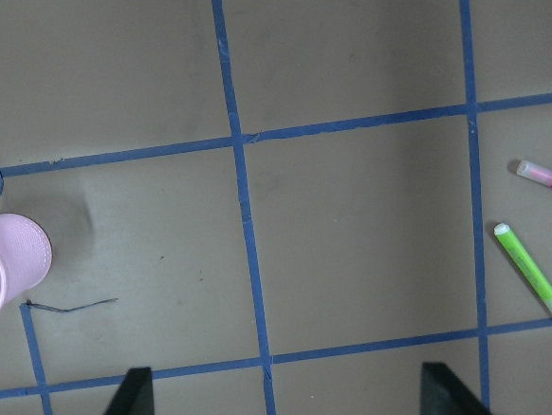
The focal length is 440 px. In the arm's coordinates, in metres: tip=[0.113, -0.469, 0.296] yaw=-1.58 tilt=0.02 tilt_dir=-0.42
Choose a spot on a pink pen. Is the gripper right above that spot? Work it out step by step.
Pink pen: at (537, 173)
Where the gripper would land: (261, 245)
Offset right in the image ≈ 0.282 m
Offset up in the image ≈ 0.070 m
Image right, in the arm's axes = (cos(yaw), sin(yaw)) = (cos(-1.58), sin(-1.58)) = (-0.009, -1.000)
Image up, in the arm's axes = (-sin(yaw), cos(yaw)) = (1.000, -0.009)
Move = offset right × image right + offset up × image up = 0.282 × (-0.009, -1.000) + 0.070 × (1.000, -0.009) = (0.067, -0.283) m
Target = tip + move = (0.113, -0.469) + (0.067, -0.283) = (0.180, -0.752) m
Length of the move = √(0.067² + (-0.283)²) = 0.291 m
Lined up (within 0.02 m)? 0.291 ≥ 0.02, so no
